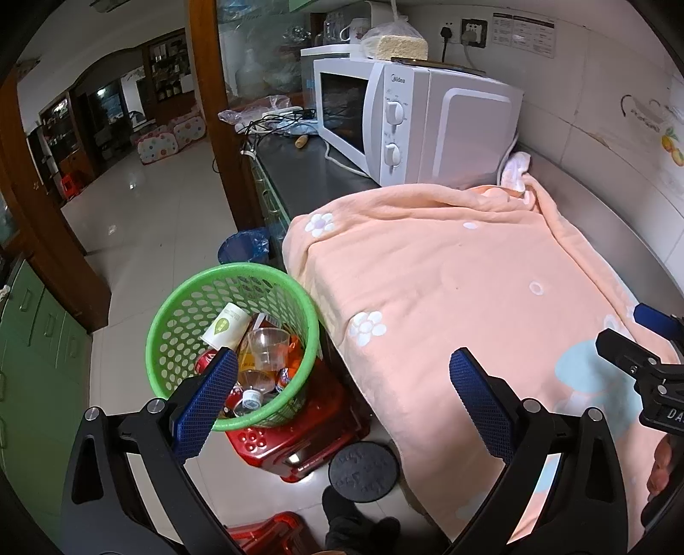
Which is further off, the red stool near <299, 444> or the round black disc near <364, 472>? That's the round black disc.
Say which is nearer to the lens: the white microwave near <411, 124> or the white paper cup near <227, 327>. Going with the white microwave.
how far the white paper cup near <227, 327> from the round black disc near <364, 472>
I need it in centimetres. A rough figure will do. Roughly 58 centimetres.
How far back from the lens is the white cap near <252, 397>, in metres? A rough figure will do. It's about 0.33 metres away.
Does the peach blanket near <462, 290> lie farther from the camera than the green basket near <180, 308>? No
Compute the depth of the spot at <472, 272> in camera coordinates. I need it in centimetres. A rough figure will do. Its depth is about 34 centimetres.
